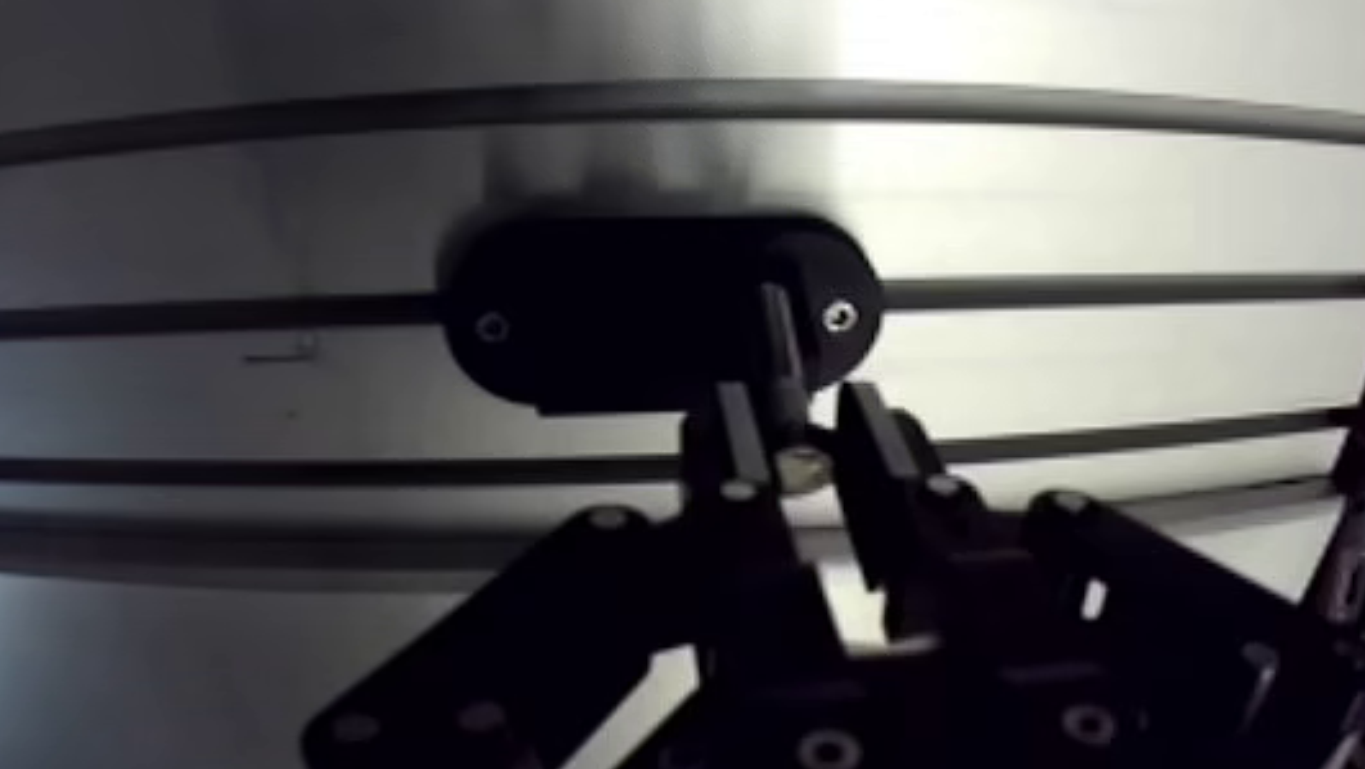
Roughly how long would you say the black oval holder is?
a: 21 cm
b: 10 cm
b
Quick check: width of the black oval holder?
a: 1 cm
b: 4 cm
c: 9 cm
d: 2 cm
b
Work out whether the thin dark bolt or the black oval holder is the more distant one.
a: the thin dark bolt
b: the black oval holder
b
